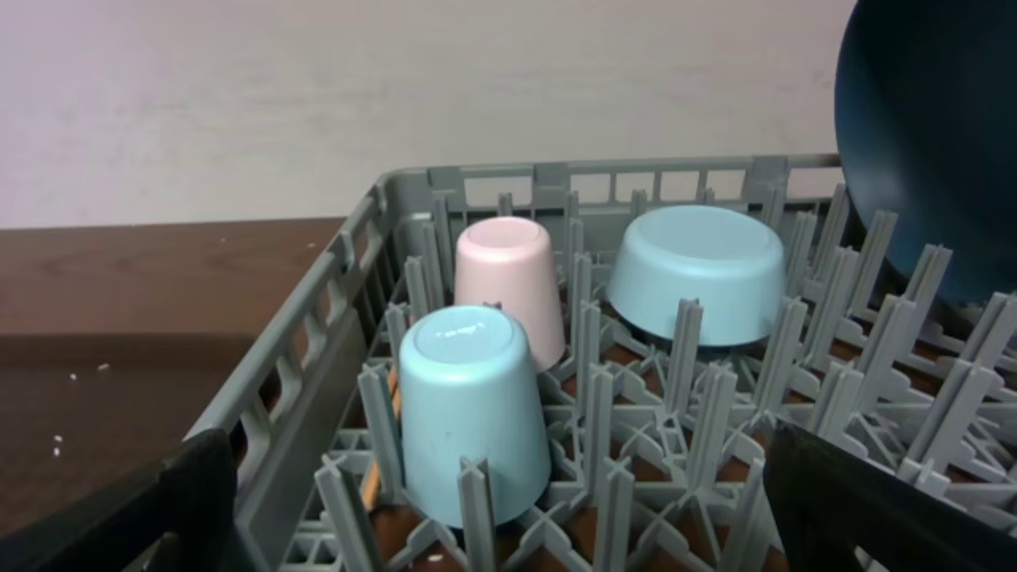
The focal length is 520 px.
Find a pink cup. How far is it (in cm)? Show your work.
Pixel: (506, 275)
Endpoints: (455, 301), (557, 289)
Apparent size = √((557 - 455)² + (301 - 289)²) = 103 px
Actual size ≈ 6.3 cm
Distance from the camera = focal length × actual size / apparent size = 520 × 6.3 / 103 = 31.8 cm
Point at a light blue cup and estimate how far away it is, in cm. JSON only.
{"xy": [467, 374], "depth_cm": 20.7}
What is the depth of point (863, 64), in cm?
33.5
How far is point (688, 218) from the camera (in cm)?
34.9
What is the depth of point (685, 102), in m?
0.55
